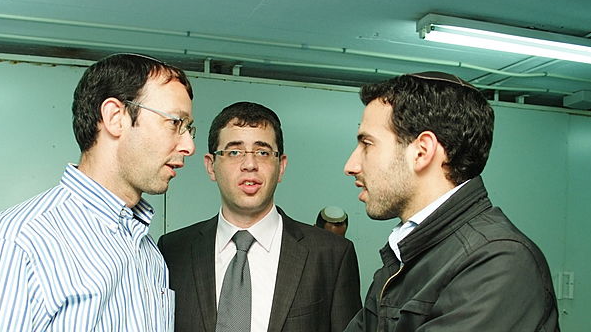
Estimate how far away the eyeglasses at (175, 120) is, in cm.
108.5
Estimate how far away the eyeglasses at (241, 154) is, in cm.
147.0
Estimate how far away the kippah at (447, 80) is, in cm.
104.5
